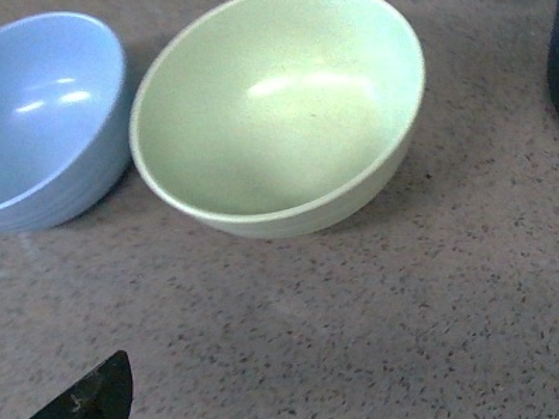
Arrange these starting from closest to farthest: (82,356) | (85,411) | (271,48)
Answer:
(85,411), (82,356), (271,48)

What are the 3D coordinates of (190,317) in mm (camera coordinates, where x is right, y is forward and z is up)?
(-42, 267, -52)

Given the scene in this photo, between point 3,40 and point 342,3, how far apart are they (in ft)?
0.66

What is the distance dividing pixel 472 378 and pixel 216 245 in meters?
0.14

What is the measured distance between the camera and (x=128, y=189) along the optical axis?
0.32m

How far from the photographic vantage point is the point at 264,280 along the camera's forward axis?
0.27 meters

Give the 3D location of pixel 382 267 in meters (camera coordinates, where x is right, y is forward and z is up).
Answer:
(0.046, 0.251, -0.027)

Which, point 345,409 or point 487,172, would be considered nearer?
point 345,409

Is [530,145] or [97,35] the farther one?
[97,35]

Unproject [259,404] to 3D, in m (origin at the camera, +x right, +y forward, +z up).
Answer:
(-0.008, 0.235, -0.083)

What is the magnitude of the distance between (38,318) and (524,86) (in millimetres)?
275

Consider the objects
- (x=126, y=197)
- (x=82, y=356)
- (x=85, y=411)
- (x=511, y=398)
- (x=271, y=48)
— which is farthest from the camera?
(x=126, y=197)

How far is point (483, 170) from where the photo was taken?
261 millimetres

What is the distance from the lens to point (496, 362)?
0.708 ft

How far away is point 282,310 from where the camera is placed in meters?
0.25

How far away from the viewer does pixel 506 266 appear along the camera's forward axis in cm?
23.4

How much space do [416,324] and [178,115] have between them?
151 mm

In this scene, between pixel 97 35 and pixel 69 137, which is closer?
pixel 97 35

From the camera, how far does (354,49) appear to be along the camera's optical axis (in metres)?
0.28

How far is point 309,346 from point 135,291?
0.317ft

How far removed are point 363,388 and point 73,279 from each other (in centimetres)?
16.5

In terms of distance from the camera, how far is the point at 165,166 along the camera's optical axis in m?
0.26

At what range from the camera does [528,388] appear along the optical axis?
20.7 cm
